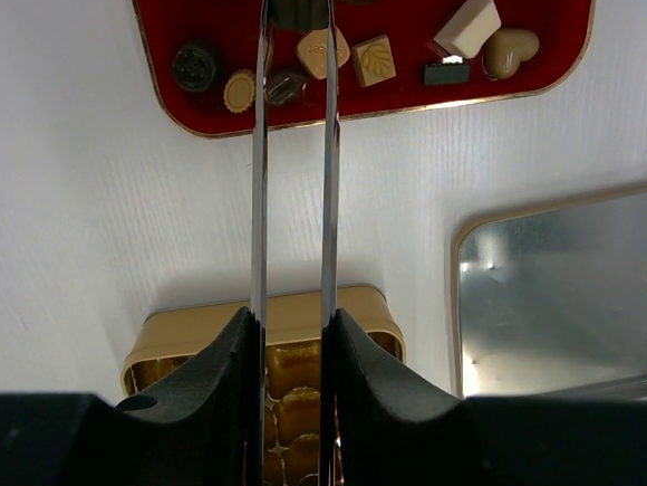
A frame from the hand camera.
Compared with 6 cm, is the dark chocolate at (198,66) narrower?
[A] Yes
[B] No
[A] Yes
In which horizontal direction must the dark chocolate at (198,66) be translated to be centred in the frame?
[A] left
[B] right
[B] right
